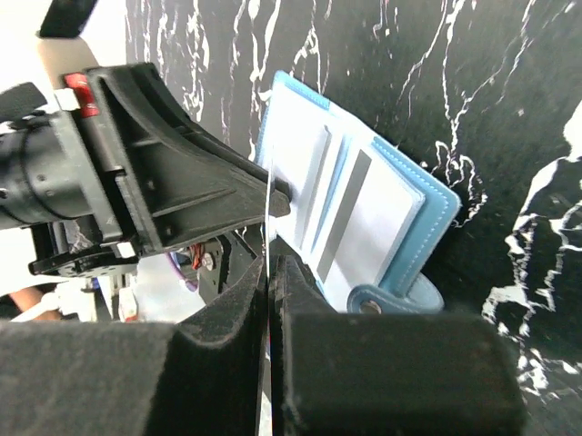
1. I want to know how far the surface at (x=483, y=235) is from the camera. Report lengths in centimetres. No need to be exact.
Roughly 15 centimetres.
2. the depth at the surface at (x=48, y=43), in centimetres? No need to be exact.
About 17 centimetres from the camera.
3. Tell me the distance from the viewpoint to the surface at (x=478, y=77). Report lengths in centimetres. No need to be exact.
I'd say 14 centimetres.
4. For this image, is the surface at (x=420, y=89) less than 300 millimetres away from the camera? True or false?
True
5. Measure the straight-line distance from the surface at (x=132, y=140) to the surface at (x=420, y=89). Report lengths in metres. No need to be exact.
Around 0.14 metres, point to point.
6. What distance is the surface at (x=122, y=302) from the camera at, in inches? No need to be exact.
32 inches, roughly.
